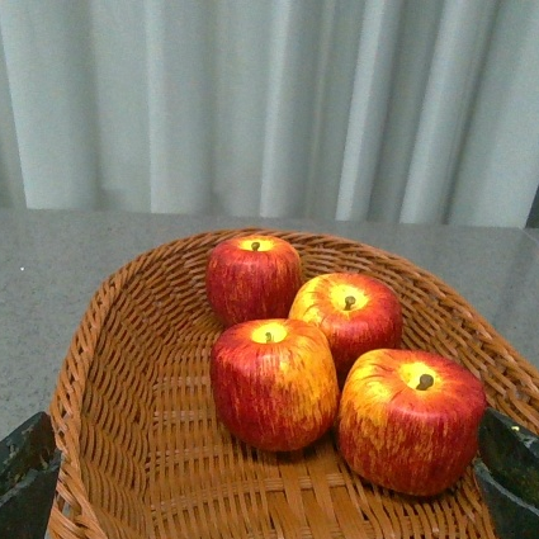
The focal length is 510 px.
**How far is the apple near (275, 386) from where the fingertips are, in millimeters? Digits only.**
150

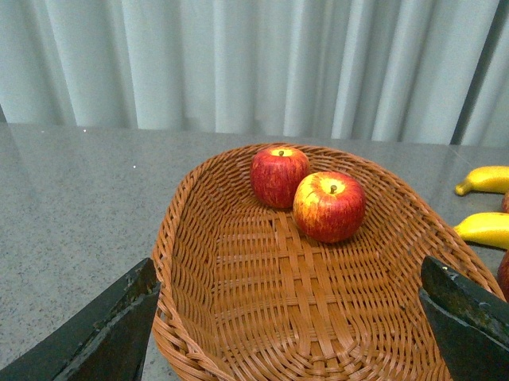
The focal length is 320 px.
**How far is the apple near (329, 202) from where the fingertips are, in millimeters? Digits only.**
200

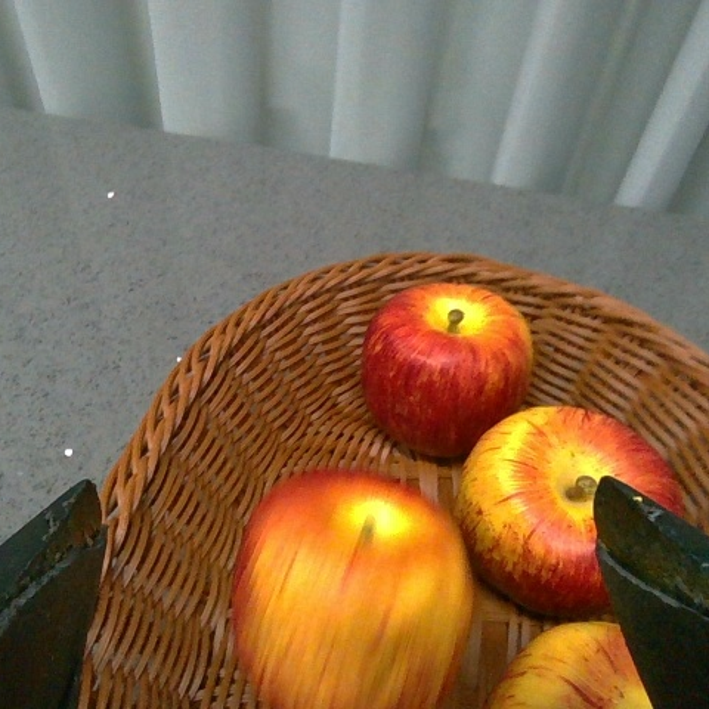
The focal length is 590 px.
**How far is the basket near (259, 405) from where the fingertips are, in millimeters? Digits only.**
166

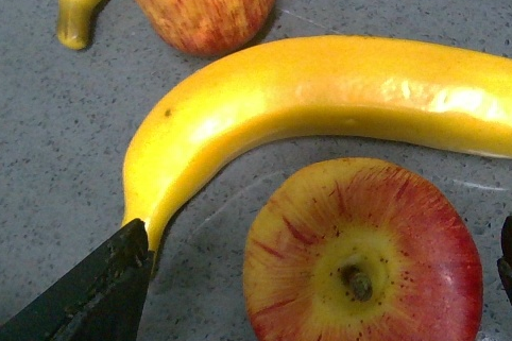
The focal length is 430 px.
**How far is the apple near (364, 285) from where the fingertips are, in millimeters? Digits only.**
20

